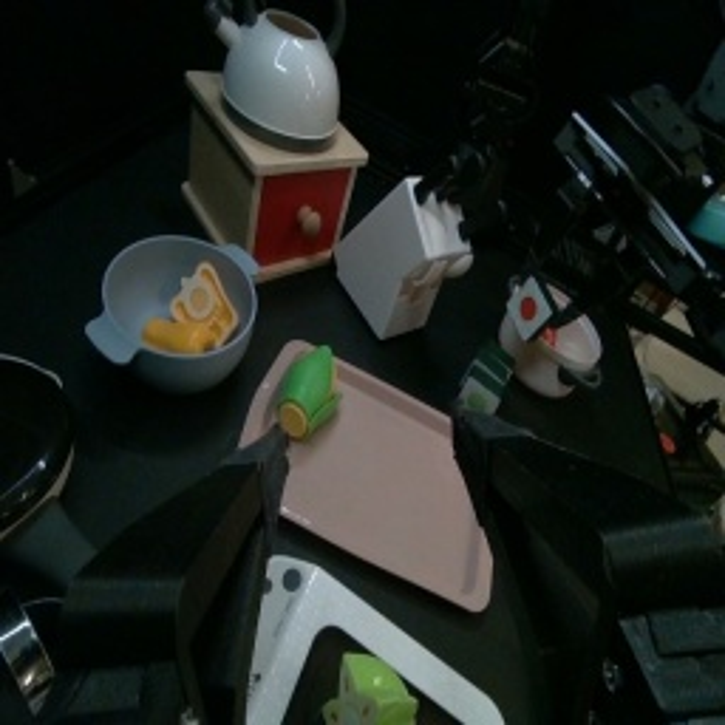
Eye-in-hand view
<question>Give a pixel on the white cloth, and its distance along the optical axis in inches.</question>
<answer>Not in this picture</answer>
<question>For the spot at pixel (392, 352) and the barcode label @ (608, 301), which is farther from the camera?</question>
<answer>Not visible</answer>
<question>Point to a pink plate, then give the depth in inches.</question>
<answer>(395, 491), 16.3 inches</answer>
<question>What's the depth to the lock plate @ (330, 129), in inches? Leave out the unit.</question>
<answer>Not visible</answer>
